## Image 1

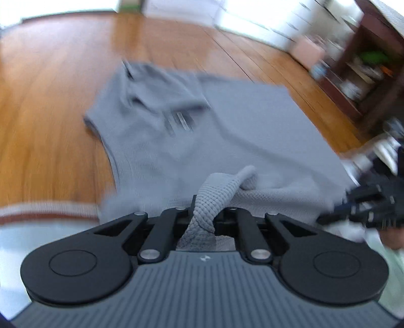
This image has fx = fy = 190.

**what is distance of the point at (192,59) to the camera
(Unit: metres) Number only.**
0.475

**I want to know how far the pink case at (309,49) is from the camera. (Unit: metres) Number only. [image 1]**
1.011

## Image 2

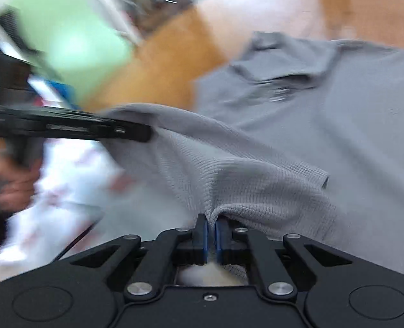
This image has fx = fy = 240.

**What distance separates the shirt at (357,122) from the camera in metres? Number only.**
0.259

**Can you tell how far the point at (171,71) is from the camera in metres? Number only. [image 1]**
0.386

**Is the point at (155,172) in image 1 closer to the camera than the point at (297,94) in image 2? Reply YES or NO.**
YES

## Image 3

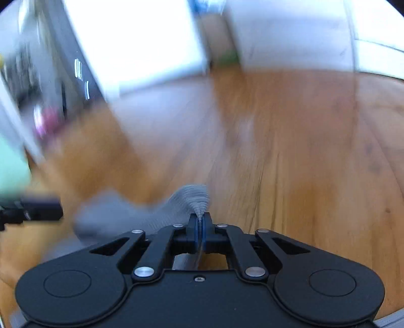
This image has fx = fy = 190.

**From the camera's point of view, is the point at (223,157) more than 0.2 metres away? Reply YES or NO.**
YES

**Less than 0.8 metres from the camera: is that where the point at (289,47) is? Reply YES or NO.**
YES

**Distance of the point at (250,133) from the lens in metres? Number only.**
0.273

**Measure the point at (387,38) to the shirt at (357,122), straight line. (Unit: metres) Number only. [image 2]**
0.284

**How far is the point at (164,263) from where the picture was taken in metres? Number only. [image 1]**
0.061

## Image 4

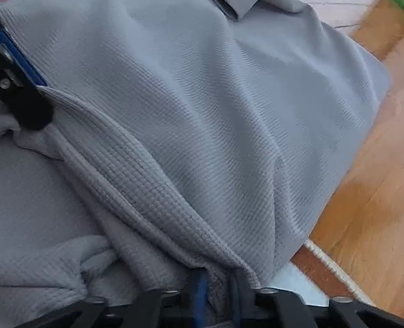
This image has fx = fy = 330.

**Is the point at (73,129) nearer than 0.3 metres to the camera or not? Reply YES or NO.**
YES

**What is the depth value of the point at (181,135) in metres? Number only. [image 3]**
0.336

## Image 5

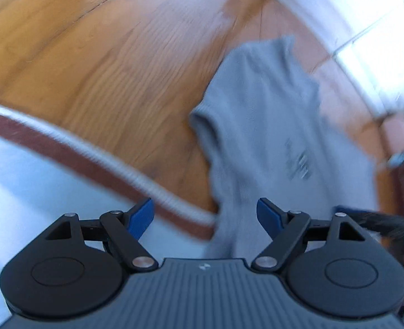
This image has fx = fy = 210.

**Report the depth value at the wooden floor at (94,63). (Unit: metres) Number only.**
0.163

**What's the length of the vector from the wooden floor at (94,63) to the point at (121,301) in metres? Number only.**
0.195

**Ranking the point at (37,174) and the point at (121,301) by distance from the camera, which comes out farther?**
point at (37,174)

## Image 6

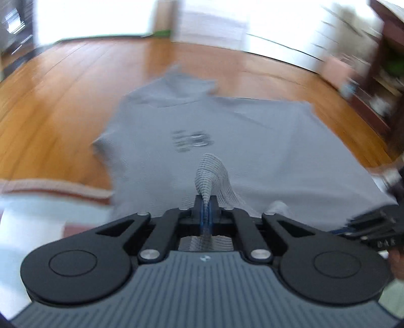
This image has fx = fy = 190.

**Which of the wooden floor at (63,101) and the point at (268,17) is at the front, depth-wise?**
wooden floor at (63,101)

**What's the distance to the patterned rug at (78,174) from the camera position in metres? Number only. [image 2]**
0.486

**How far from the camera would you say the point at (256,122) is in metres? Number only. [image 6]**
0.421

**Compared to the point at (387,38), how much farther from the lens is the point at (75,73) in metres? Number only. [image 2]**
0.487

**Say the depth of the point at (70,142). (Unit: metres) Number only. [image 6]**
0.290

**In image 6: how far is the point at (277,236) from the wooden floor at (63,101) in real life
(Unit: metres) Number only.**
0.538

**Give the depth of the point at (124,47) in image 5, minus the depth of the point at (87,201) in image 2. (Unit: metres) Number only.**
-0.227

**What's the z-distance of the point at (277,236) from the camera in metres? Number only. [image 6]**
0.077

